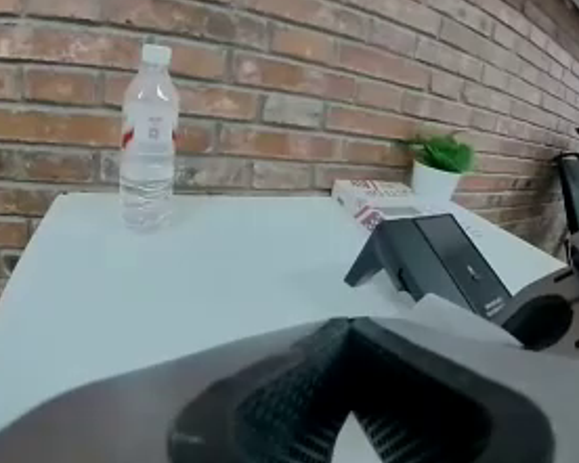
Query: Which is closer to where the photo was taken from, the black telephone located at x=433, y=258 or the spot at pixel x=217, y=170?
A. the black telephone located at x=433, y=258
B. the spot at pixel x=217, y=170
Result: A
Query: Find the depth of the spot at pixel x=305, y=74.
A. 35.5 centimetres
B. 18.1 centimetres
C. 25.4 centimetres
D. 49.7 centimetres
Result: D
Query: How far back is the spot at pixel x=162, y=204 relative to the spot at pixel x=443, y=338, as seen by the camera?
A. 31.2 centimetres
B. 160.9 centimetres
C. 53.9 centimetres
D. 93.2 centimetres
Result: A
Query: Depth check: which is nearer the camera, the spot at pixel x=147, y=246 or the spot at pixel x=183, y=147?
A. the spot at pixel x=147, y=246
B. the spot at pixel x=183, y=147
Result: A
Query: For this image, is the spot at pixel x=269, y=99 less than 100 centimetres away from the camera?
A. Yes
B. No
Result: A
Query: How far is the black telephone located at x=433, y=258 located from the spot at pixel x=305, y=74?
A. 121.0 centimetres
B. 37.9 centimetres
C. 82.2 centimetres
D. 55.8 centimetres
Result: B
Query: Judging from the image, how far is the spot at pixel x=269, y=99 from the spot at pixel x=162, y=204?
A. 47.0 centimetres
B. 24.5 centimetres
C. 12.8 centimetres
D. 6.7 centimetres
Result: B
